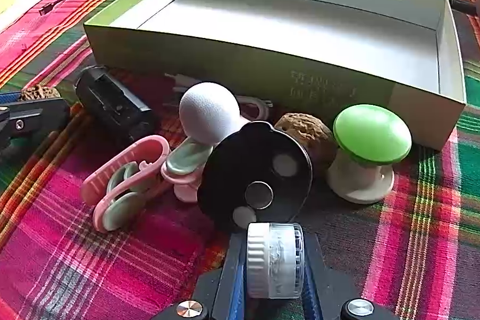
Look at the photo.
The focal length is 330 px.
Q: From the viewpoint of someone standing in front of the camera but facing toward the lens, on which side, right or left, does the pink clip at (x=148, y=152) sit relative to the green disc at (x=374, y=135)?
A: right
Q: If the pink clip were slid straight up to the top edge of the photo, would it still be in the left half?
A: yes
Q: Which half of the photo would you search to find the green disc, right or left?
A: right
